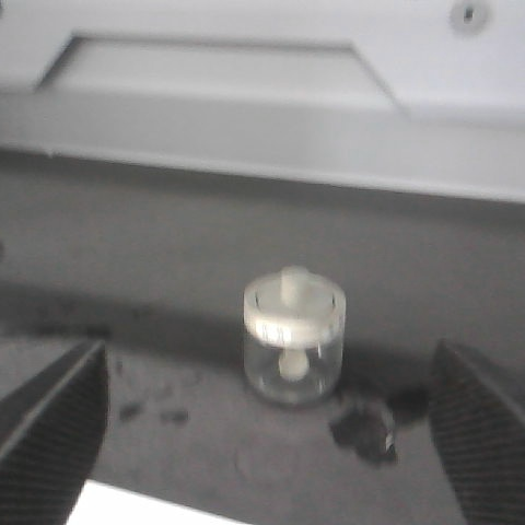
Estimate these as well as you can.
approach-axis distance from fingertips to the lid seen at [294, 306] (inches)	10.3
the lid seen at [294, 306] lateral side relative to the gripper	right
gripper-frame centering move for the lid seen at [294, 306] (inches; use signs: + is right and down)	(0.7, 4.6)
